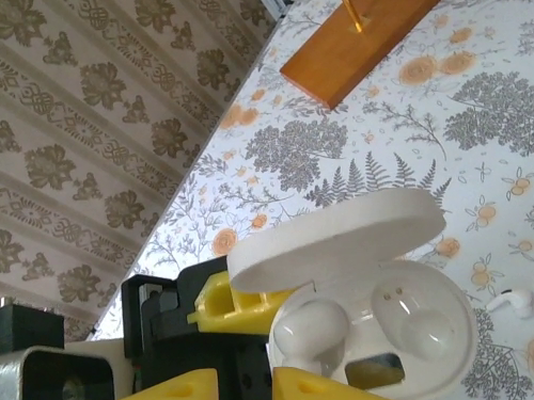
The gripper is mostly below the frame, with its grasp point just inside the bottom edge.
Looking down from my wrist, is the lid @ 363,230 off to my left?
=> nope
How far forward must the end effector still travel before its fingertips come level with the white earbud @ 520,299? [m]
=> about 0.193 m
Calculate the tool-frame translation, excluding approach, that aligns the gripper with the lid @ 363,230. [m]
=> right: 0.029 m, then up: 0.028 m
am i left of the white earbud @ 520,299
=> yep
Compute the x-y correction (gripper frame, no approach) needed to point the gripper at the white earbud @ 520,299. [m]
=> right: 0.215 m, then down: 0.110 m
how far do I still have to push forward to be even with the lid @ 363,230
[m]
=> about 0.023 m
